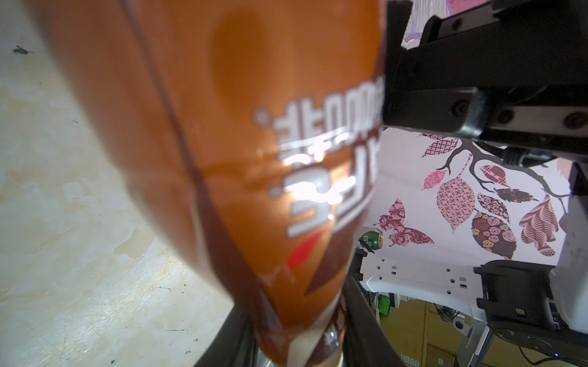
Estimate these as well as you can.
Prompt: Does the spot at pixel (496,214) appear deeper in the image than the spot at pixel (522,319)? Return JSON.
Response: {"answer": true}

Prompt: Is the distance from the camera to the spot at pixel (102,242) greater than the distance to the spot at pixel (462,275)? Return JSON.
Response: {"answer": false}

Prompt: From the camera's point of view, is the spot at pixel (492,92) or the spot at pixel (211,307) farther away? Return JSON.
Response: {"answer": "spot at pixel (211,307)"}

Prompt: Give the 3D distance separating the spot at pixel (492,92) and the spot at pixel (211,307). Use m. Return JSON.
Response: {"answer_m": 0.387}

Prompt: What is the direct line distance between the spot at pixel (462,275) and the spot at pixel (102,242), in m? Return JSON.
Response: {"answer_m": 0.499}

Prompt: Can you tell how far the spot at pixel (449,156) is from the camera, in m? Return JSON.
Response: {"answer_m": 0.569}

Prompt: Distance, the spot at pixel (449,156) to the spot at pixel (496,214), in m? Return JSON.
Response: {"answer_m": 0.192}

